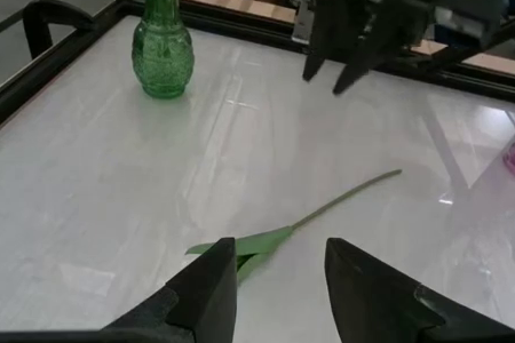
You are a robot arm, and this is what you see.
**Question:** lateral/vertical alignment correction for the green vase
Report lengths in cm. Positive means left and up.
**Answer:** +10.7, +5.5

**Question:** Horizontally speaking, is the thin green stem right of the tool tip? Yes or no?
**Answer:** yes

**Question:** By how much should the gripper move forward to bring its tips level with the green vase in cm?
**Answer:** 35.5

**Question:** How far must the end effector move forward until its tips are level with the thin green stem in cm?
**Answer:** 31.0

